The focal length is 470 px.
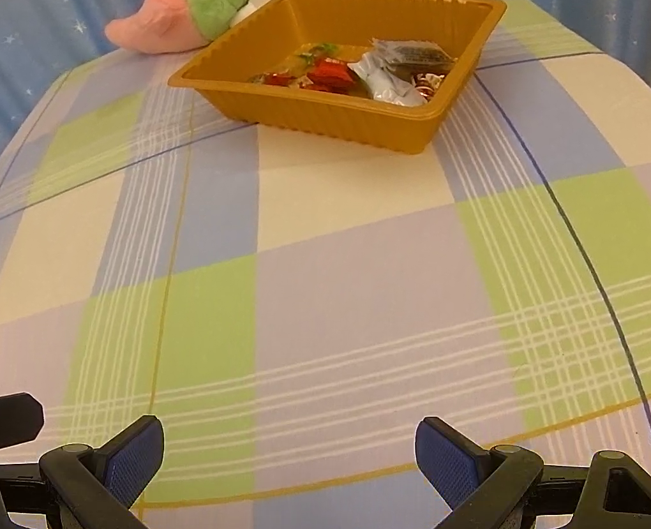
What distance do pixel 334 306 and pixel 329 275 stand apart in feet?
0.083

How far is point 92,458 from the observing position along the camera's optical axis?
0.088 metres

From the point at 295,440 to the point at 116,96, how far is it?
1.874 feet

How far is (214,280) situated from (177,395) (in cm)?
9.2

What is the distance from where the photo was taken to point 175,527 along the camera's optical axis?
230 mm

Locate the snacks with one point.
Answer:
[355,72]

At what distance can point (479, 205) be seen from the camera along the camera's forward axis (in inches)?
13.00

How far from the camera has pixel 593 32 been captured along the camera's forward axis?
83.0cm

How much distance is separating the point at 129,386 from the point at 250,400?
0.093m

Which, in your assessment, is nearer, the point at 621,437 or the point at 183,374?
the point at 621,437

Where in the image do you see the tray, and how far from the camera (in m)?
[426,133], 0.355 m

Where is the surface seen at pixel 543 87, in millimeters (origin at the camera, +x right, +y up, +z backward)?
(210, 173, -404)

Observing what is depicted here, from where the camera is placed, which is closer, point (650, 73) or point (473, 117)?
point (473, 117)

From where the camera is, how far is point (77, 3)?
2.401ft

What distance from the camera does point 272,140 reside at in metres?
0.438

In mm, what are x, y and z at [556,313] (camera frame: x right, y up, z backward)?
(139, -27, -262)

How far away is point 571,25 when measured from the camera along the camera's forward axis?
86.9 centimetres

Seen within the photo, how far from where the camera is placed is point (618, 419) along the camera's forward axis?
0.697 ft

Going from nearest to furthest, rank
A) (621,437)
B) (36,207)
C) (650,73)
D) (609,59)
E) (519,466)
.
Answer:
(519,466) < (621,437) < (609,59) < (36,207) < (650,73)
